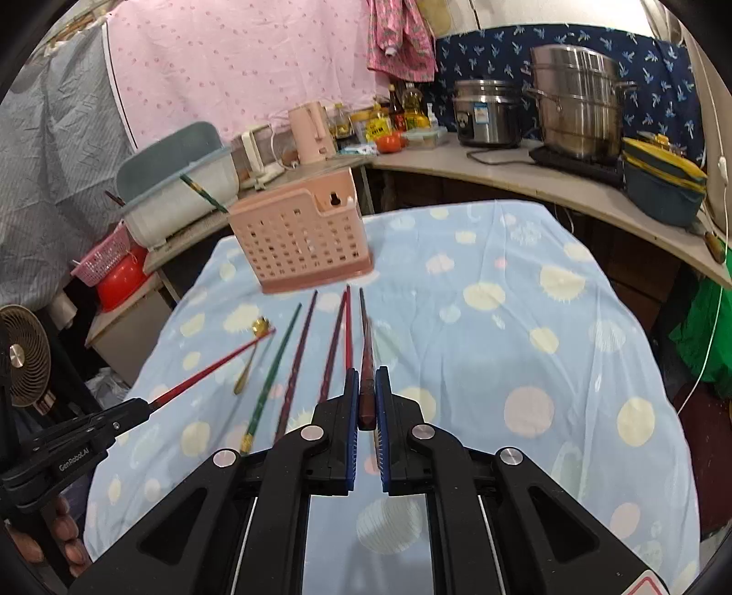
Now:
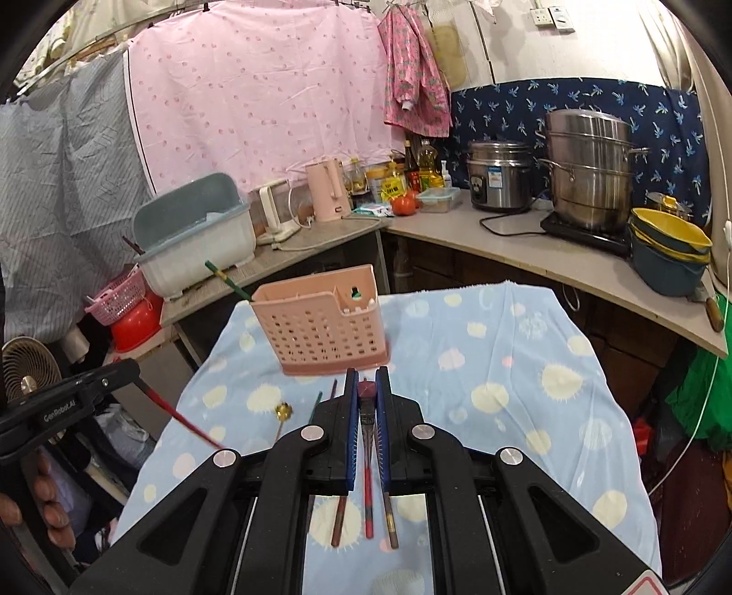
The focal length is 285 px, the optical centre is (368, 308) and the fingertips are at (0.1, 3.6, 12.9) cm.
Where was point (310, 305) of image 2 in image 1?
[286, 207]
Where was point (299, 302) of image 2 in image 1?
[274, 205]
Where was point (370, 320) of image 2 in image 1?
[350, 220]
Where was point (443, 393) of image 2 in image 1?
[432, 294]
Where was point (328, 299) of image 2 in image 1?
[304, 198]
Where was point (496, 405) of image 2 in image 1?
[492, 303]
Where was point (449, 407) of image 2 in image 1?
[440, 306]
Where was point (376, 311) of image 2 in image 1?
[356, 212]
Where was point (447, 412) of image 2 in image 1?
[437, 311]
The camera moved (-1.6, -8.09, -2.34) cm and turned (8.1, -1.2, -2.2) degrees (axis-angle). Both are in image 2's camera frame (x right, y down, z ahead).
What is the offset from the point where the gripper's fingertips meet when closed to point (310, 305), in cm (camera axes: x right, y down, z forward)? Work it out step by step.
Match in image 1: (286, 207)
Lens distortion: too large to triangulate
Estimated depth ~ 37.9 cm
Right of the camera = (x - centre x) * depth / focal length = (310 - 368) * 37.9 / 285 = -7.7 cm
Down from the camera = (y - centre y) * depth / focal length = (305 - 308) * 37.9 / 285 = -0.4 cm
From the fingertips = (right, down, depth) - fingertips = (-7.7, -0.4, 37.9) - (0.1, 3.6, 12.9) = (-7.8, -4.0, 25.0) cm
Between the fingers? no
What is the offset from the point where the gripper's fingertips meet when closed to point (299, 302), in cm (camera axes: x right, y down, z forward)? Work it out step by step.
Match in image 1: (274, 205)
Lens distortion: too large to triangulate
Estimated depth ~ 37.7 cm
Right of the camera ~ -9.3 cm
Down from the camera ~ -0.7 cm
From the fingertips = (right, down, depth) - fingertips = (-9.3, -0.7, 37.7) - (0.1, 3.6, 12.9) = (-9.4, -4.3, 24.8) cm
Between the fingers? no
